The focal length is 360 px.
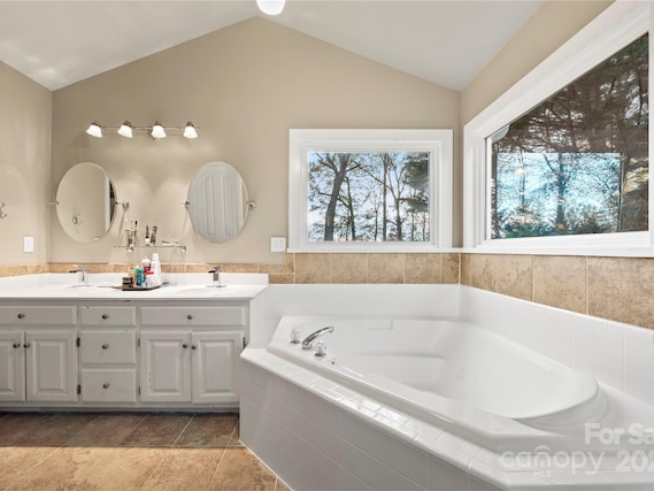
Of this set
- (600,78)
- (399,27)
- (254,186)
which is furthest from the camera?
(254,186)

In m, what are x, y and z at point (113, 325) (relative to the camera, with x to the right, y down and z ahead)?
(-1.31, 0.49, 2.27)

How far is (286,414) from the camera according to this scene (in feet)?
5.28

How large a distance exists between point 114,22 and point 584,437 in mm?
3324

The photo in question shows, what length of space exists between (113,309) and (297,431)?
1.44m

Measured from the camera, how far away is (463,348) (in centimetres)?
224

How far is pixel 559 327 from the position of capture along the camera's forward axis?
1.65 m

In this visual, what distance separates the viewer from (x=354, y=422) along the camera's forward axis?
4.17 feet

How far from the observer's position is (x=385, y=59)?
107 inches

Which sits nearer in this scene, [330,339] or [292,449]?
[292,449]

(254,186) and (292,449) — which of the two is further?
(254,186)

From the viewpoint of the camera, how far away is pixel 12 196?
2599mm

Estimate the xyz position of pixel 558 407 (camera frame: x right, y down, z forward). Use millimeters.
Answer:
(787, 552, 1218)

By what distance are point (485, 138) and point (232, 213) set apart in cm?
196

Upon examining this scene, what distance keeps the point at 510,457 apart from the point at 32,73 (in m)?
3.64

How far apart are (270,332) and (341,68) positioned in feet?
6.71

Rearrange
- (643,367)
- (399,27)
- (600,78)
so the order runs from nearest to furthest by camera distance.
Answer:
(643,367) → (600,78) → (399,27)

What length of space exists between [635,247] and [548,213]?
69 cm

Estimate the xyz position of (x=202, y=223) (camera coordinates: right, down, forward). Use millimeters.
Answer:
(-962, -170, 2843)

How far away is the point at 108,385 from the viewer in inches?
89.4

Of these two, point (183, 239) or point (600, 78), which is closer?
point (600, 78)

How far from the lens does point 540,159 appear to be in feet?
6.46

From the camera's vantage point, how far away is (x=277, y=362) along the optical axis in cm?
177
